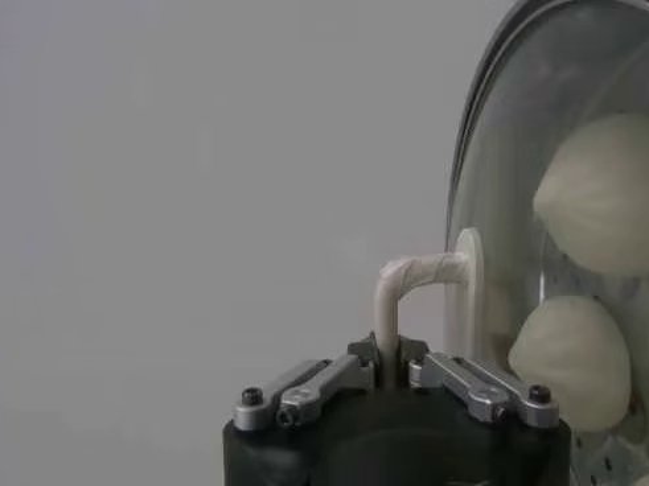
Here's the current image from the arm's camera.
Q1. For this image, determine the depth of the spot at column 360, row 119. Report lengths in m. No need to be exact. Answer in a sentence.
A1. The depth of the spot at column 360, row 119 is 0.57 m.

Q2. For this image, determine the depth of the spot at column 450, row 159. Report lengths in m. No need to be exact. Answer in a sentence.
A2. The depth of the spot at column 450, row 159 is 0.55 m.

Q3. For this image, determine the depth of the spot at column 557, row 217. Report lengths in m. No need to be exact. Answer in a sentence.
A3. The depth of the spot at column 557, row 217 is 0.23 m.

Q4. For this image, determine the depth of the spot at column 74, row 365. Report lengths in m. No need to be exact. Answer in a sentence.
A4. The depth of the spot at column 74, row 365 is 0.53 m.

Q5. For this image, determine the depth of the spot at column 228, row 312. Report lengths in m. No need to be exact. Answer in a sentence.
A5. The depth of the spot at column 228, row 312 is 0.54 m.

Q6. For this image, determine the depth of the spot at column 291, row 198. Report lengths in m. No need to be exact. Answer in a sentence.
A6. The depth of the spot at column 291, row 198 is 0.56 m.

